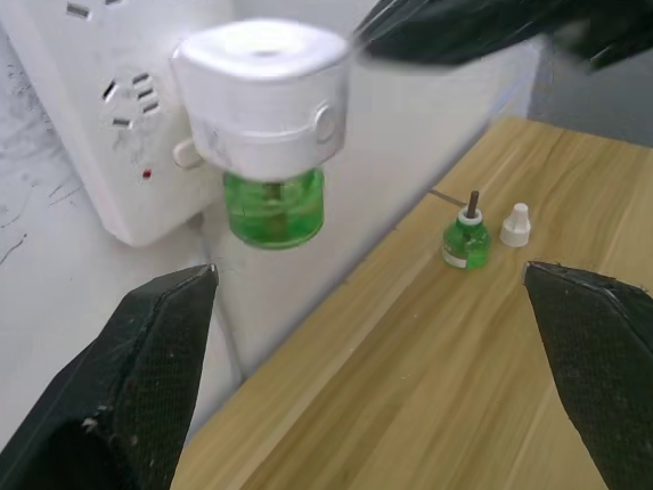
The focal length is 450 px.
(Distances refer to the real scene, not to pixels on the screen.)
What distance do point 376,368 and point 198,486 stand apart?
0.467ft

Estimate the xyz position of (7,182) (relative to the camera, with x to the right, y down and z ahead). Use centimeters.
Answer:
(-11.8, -2.3, 16.9)

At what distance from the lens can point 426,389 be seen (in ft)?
1.060

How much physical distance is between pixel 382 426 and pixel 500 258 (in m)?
0.196

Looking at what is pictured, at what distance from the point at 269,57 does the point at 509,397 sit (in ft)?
0.894

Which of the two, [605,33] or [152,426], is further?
[605,33]

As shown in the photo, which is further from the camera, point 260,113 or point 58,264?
point 58,264

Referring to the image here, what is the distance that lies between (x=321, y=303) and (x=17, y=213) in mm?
262

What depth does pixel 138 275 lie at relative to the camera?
0.231 metres

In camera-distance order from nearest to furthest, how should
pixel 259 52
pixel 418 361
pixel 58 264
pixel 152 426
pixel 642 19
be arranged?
pixel 152 426 → pixel 642 19 → pixel 259 52 → pixel 58 264 → pixel 418 361

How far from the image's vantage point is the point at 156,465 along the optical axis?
0.069 metres

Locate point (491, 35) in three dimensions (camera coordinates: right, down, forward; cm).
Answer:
(4.3, -5.4, 11.6)

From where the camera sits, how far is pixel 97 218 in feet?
0.650

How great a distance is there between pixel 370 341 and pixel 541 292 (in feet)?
0.902

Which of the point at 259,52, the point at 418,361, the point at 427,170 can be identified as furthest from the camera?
the point at 427,170

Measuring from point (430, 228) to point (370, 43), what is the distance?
13.95 inches

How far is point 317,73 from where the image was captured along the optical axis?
0.470 ft

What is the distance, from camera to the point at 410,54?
117mm

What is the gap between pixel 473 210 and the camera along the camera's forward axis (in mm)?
387

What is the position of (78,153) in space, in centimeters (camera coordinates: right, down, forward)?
(-8.7, -3.2, 15.9)

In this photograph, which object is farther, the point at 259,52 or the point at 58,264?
the point at 58,264

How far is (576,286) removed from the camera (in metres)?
0.083

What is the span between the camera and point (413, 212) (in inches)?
18.80
